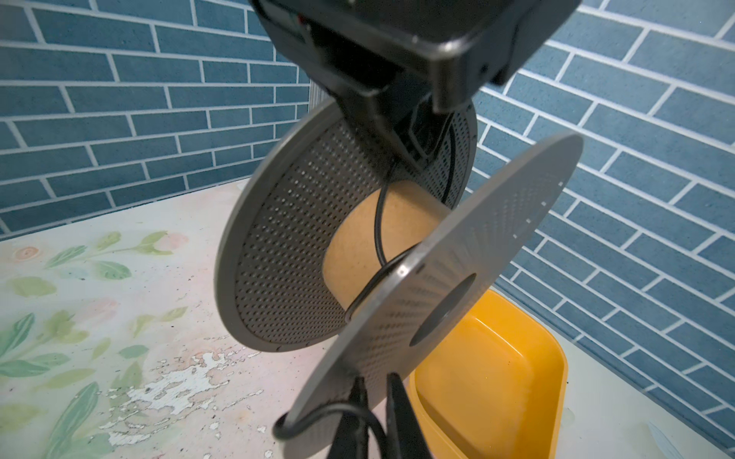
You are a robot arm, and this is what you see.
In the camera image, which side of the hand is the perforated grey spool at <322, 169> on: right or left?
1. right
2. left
2. left
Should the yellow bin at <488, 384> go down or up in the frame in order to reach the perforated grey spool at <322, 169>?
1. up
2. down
1. up
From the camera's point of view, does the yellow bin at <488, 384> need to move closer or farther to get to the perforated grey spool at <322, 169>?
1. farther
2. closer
2. closer
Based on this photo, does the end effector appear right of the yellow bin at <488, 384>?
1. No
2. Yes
1. No
